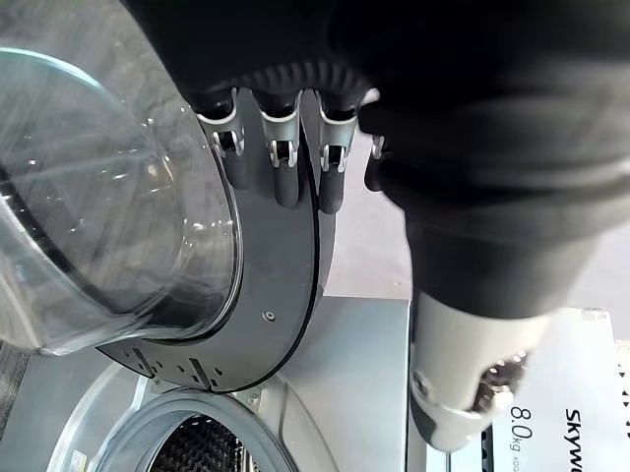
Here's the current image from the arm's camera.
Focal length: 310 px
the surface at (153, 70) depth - 0.163 m
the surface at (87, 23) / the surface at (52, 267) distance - 0.158 m
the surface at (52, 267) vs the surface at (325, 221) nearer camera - the surface at (325, 221)
